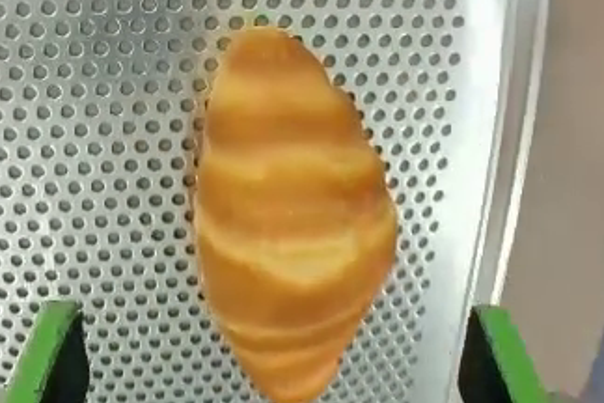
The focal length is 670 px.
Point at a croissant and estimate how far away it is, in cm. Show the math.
Pixel: (295, 213)
Edge pixels: (194, 217), (396, 217)
Size in pixels = 396 - 194 = 202 px
Actual size ≈ 6.5 cm
Distance = focal length * actual size / size in pixels = 670 * 6.5 / 202 = 21.6 cm
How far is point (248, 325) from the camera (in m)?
0.211
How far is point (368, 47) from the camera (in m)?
0.232
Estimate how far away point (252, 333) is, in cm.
21.3
